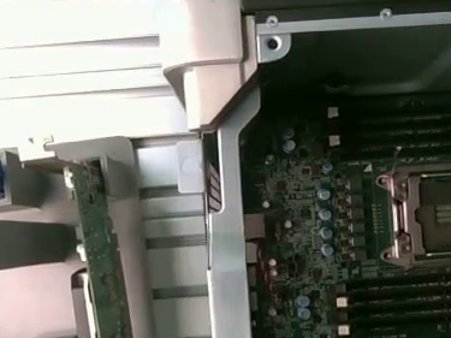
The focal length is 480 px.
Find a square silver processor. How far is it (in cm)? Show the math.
Position in the image: (447, 206)
Edges: (442, 164), (449, 263)
Apparent size = √((449 - 442)² + (263 - 164)²) = 99 px
True size ≈ 7.5 cm
Distance from the camera = focal length × true size / apparent size = 480 × 7.5 / 99 = 36.4 cm
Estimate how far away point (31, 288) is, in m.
0.361
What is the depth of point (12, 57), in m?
0.372
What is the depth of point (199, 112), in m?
0.209
